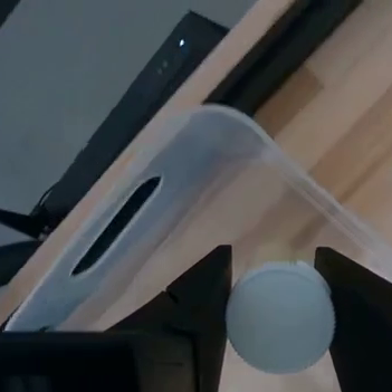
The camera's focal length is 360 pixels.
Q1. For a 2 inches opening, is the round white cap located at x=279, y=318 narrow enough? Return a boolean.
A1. True

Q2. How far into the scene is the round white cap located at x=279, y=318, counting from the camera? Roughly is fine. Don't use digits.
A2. Three inches

